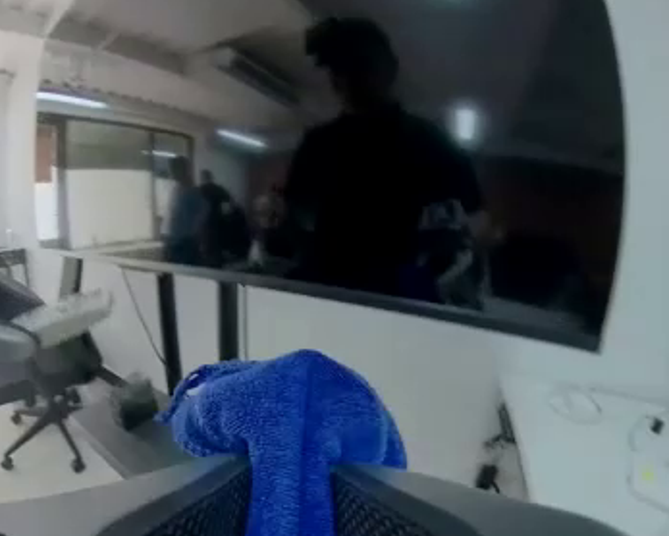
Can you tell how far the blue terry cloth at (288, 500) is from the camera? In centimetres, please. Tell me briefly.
Looking through the camera, the blue terry cloth at (288, 500) is about 7.6 centimetres away.
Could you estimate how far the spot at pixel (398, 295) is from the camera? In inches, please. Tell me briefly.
The spot at pixel (398, 295) appears at a camera distance of 10.5 inches.
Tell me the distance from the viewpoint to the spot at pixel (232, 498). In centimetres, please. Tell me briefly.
Relative to the camera, the spot at pixel (232, 498) sits at a depth of 7.0 centimetres.
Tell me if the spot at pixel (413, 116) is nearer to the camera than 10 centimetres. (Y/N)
N
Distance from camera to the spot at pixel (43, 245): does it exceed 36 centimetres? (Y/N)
Y
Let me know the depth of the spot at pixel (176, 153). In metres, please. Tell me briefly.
From where the picture was taken, the spot at pixel (176, 153) is about 0.367 metres away.
